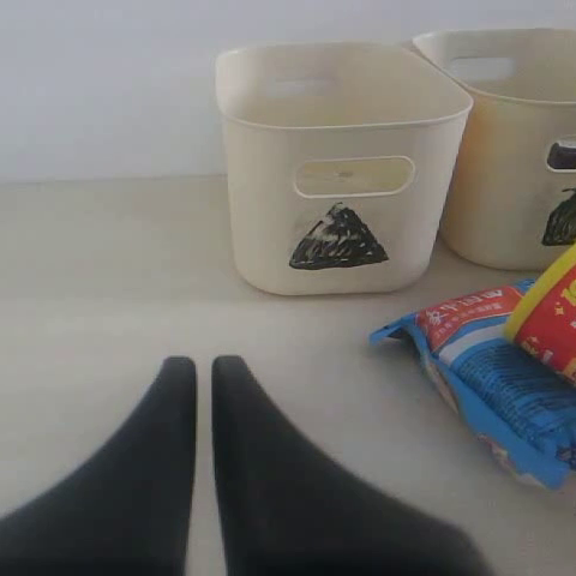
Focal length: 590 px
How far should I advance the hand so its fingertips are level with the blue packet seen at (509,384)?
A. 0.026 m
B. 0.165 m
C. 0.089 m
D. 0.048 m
B

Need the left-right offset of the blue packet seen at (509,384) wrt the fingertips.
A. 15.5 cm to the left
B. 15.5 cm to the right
B

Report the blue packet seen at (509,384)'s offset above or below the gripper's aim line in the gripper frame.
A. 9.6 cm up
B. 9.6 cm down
B

